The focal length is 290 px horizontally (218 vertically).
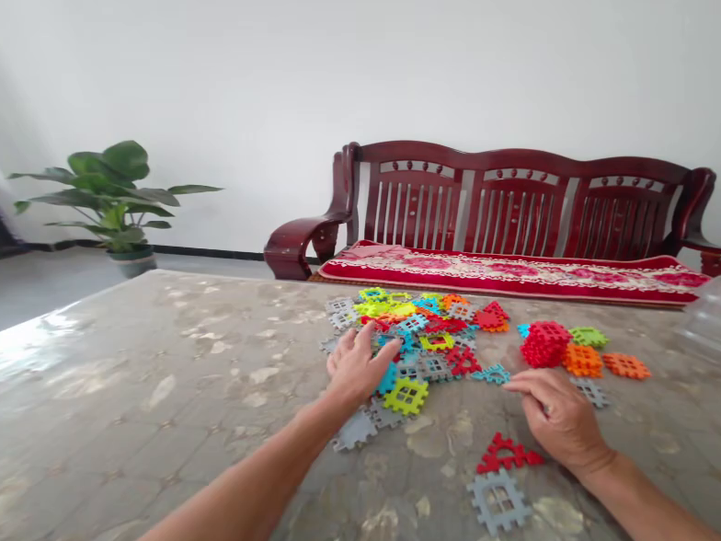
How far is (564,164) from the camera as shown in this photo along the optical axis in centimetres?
109.3

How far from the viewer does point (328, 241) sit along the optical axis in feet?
4.297

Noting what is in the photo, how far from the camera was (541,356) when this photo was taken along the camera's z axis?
419 millimetres

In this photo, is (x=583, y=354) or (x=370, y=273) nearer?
(x=583, y=354)

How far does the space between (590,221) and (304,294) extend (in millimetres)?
1337

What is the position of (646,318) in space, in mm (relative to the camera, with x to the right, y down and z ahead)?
(633, 151, 525)

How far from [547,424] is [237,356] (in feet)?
1.491

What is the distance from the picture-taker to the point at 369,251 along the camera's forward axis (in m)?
1.321

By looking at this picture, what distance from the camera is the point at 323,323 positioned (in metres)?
0.595

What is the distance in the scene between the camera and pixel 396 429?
37.0 centimetres

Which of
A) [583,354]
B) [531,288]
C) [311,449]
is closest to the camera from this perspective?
[311,449]

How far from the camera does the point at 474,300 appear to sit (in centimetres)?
63.0

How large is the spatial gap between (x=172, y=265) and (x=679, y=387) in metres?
2.220

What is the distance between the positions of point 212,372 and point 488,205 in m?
1.258

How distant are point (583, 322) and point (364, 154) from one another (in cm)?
125.6

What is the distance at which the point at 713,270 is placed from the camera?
87.6 centimetres

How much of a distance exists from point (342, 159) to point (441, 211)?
0.540 m

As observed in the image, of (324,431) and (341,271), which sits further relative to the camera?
(341,271)

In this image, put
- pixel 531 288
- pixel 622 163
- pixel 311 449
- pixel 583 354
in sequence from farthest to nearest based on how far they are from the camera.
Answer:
pixel 622 163
pixel 531 288
pixel 583 354
pixel 311 449

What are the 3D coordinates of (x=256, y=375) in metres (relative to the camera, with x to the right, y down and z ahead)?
(-0.141, 0.199, 0.490)

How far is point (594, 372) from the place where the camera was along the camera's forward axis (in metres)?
0.396

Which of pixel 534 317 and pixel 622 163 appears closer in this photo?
pixel 534 317

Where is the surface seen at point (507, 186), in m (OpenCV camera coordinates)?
(0.680, -0.527, 1.213)
